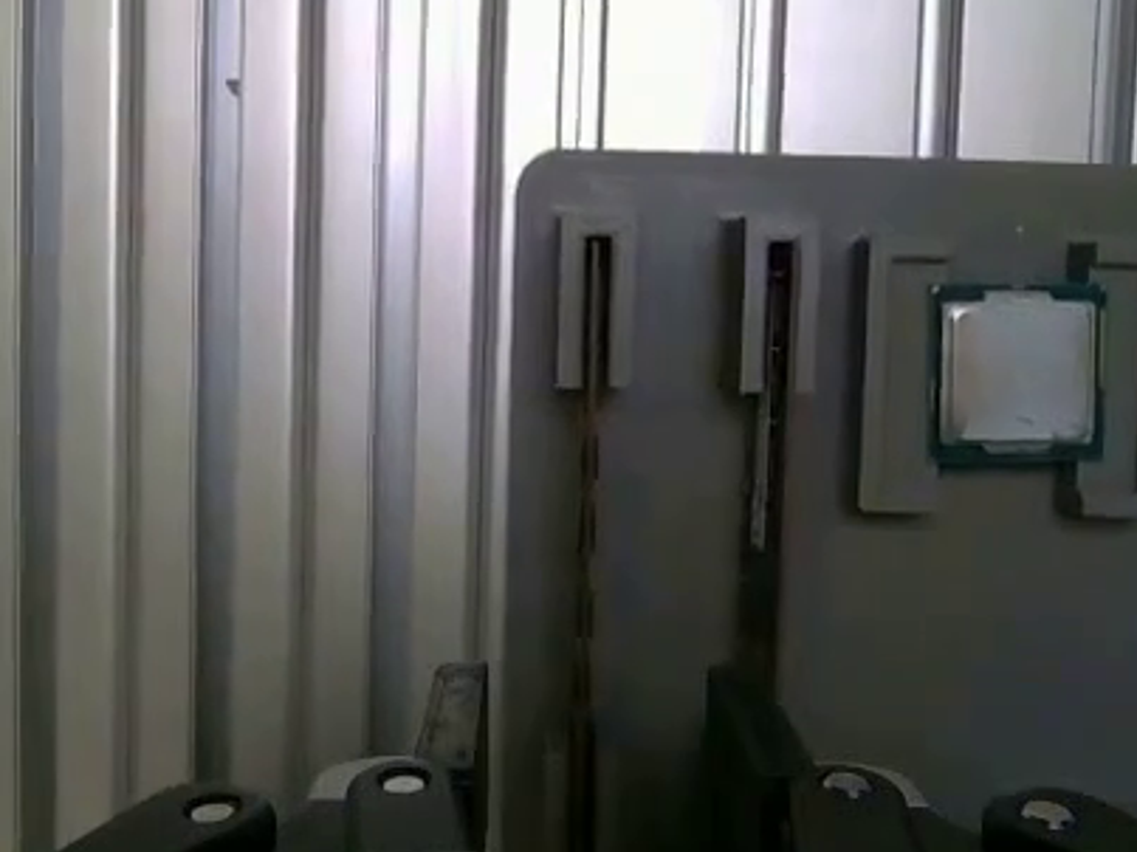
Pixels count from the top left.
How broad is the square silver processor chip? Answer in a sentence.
For the square silver processor chip, the width is 1.3 in.

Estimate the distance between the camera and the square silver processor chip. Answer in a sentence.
The distance from the camera to the square silver processor chip comes out to 9.0 in.

